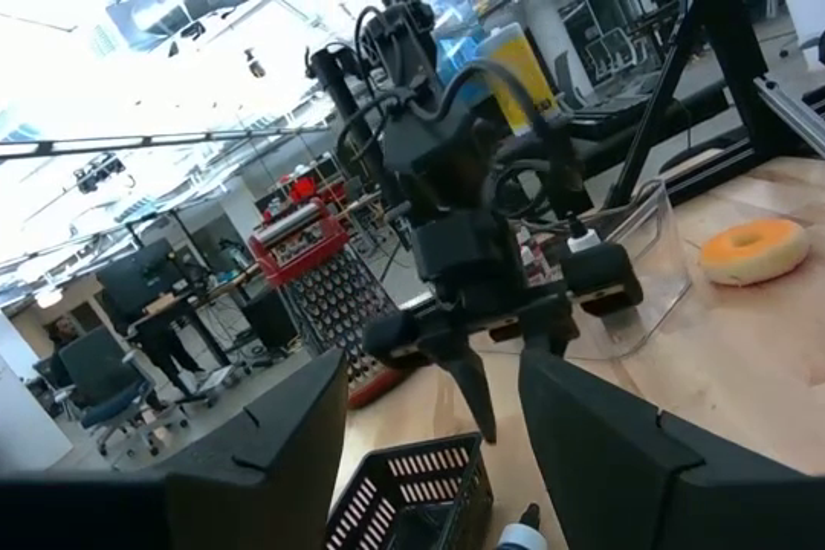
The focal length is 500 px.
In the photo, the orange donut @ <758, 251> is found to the right of the gripper.
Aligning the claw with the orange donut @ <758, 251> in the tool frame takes 30.8 centimetres to the right and 6.7 centimetres down.
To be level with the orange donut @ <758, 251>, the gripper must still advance 31.3 centimetres.
